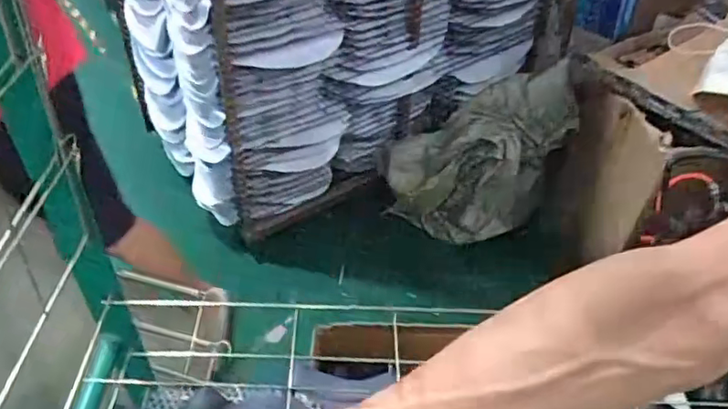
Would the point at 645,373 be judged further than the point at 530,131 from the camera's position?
No

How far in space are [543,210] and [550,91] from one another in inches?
14.35

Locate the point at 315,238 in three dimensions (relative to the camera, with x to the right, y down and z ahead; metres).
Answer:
(-0.160, 0.111, 1.896)

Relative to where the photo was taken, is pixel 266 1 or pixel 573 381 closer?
pixel 573 381

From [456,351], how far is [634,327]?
0.104m

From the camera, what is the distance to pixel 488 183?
5.596 feet

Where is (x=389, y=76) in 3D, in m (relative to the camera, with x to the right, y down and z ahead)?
(0.072, -0.373, 1.696)

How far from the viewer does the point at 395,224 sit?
6.426 ft

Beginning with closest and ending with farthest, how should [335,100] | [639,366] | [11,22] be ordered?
[639,366], [11,22], [335,100]

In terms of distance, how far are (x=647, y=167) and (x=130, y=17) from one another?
1.570 meters

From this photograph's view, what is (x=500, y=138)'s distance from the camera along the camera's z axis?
160.9 centimetres

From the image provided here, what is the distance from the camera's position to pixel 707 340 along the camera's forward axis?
1.036 ft

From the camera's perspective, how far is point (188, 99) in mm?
1534

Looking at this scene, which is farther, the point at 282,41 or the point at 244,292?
the point at 244,292

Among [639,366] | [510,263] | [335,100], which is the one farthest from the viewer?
[510,263]

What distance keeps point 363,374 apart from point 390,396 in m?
0.309

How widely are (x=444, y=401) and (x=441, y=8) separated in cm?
148.4

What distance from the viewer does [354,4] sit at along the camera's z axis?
1.508 meters

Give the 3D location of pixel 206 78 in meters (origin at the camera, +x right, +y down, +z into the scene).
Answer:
(-0.396, -0.316, 1.431)

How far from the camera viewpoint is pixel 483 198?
175.1 cm

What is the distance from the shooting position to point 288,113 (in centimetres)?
157.2

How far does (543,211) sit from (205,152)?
1.039 m

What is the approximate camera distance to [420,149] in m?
1.617
